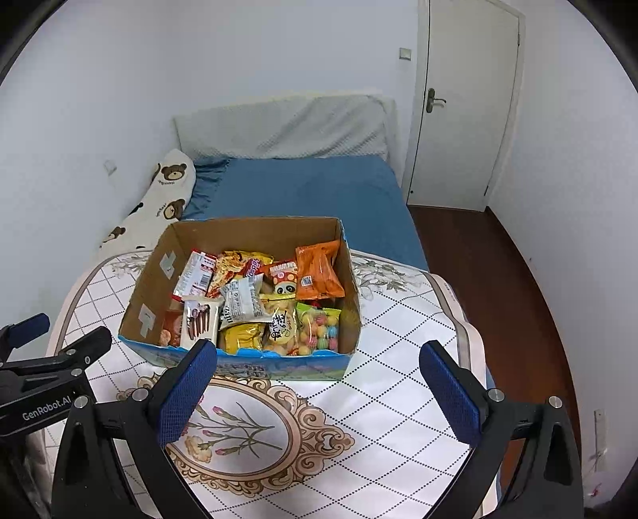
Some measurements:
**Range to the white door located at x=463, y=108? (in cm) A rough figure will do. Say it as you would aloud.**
One hundred thirty-one centimetres

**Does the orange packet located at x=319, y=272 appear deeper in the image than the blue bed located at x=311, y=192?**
No

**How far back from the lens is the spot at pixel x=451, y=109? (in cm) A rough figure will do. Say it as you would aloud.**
One hundred thirty-three centimetres

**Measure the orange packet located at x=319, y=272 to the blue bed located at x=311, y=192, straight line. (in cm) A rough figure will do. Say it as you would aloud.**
One hundred centimetres

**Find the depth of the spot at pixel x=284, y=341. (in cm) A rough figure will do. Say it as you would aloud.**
Thirty-six centimetres

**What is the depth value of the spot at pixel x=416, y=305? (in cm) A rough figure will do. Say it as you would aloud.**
Forty-two centimetres

